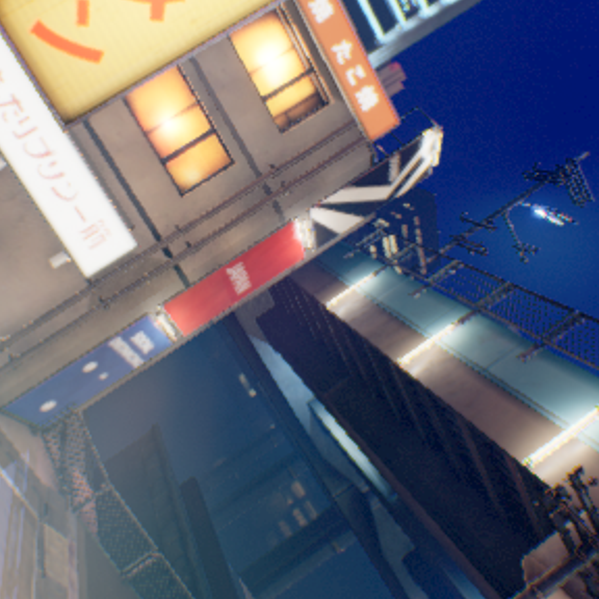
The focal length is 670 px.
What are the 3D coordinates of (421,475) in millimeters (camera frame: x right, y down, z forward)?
(3216, 4692, 20302)

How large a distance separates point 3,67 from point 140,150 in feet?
12.0

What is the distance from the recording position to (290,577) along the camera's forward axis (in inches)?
2290

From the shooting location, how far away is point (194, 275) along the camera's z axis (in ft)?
56.3

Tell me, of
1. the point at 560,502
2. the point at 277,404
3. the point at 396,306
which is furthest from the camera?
the point at 277,404

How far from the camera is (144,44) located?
5.45 metres

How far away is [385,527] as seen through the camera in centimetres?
3955

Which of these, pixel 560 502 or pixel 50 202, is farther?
pixel 50 202

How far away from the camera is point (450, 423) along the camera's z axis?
18.6 m

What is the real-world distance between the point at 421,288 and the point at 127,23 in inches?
660

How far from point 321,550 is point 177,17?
188 feet

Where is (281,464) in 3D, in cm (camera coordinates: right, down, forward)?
(-265, 1778, 7909)

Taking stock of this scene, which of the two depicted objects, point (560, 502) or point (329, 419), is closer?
point (560, 502)

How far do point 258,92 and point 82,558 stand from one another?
1202 cm

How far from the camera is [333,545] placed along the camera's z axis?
58.6 meters

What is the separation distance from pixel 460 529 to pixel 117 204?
1174 centimetres

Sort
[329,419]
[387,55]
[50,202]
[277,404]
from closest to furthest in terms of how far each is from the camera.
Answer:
1. [50,202]
2. [329,419]
3. [277,404]
4. [387,55]

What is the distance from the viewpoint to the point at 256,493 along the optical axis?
7783cm

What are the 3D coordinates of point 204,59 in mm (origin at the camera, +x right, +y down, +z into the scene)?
(-2344, -5891, 15345)

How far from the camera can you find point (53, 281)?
15719 millimetres

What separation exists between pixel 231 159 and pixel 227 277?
345cm

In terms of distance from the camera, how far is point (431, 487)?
19.8 metres
